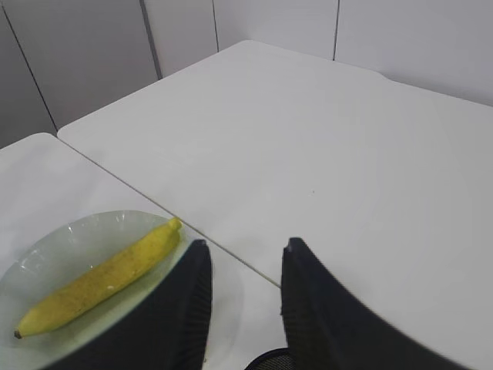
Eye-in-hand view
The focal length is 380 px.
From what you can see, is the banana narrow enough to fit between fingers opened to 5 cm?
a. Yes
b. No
a
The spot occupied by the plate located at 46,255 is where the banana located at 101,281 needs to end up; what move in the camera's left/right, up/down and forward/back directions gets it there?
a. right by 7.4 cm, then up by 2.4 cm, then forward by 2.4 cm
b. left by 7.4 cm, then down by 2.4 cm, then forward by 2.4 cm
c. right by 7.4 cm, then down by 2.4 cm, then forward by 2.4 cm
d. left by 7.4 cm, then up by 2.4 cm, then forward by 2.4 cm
d
